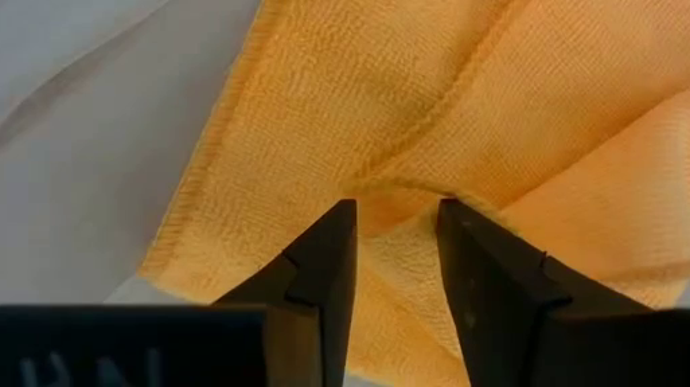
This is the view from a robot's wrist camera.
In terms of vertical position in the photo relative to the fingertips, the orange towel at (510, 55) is further up.
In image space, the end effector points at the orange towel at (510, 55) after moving up.
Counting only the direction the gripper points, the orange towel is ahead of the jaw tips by 1.4 inches.
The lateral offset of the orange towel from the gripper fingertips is 1.4 inches right.
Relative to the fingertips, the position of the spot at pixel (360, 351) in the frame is lower.
